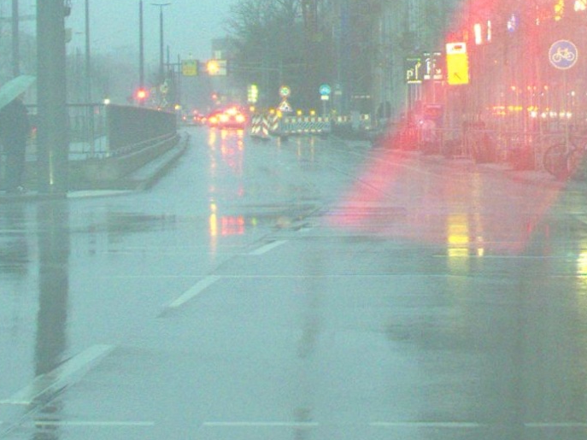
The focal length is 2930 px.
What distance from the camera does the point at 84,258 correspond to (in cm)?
4588

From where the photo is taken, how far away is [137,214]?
5314 cm

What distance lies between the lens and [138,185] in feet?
164

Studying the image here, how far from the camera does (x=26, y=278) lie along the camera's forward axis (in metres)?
44.6

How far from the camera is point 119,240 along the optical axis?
5296cm

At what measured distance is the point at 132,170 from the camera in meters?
52.7
